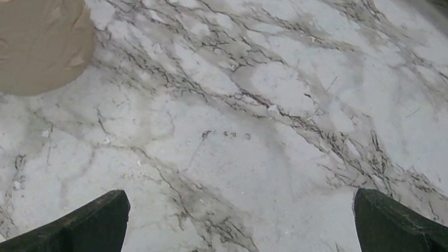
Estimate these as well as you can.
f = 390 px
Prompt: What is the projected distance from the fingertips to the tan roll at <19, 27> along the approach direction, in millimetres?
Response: 147 millimetres

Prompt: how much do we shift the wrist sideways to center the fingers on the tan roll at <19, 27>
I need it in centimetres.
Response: left: 15 centimetres

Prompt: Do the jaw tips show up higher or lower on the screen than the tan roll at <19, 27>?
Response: lower

